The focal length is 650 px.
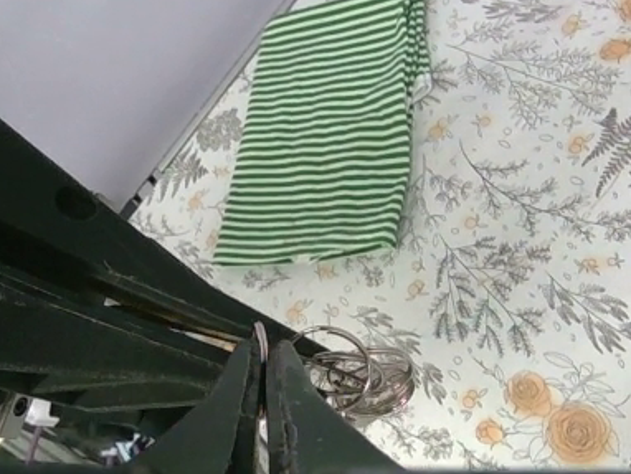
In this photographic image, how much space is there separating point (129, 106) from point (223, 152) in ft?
0.470

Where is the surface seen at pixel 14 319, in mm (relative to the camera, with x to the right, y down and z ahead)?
(-65, 18, 133)

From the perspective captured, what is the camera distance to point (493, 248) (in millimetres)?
508

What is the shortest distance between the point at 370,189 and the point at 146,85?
1.085 feet

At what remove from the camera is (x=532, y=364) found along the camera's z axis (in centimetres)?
46.2

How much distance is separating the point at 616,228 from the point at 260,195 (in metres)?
0.316

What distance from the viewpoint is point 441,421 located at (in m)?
0.479

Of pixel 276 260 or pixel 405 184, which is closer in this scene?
pixel 405 184

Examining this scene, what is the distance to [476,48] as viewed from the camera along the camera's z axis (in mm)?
581

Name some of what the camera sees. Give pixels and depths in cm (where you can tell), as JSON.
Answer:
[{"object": "keyring", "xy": [367, 365]}, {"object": "striped cloth", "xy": [339, 142], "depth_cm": 60.8}]

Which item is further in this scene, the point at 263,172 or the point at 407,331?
the point at 263,172

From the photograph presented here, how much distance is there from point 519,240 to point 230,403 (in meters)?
0.433

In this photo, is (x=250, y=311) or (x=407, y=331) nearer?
(x=250, y=311)

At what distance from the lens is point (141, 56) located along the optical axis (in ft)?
2.382

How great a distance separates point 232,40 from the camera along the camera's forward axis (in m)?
0.787

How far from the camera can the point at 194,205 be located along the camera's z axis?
2.283 ft

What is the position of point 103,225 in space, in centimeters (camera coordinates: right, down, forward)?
(-4.9, -0.3, 14.7)

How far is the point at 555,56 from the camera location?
0.539 m
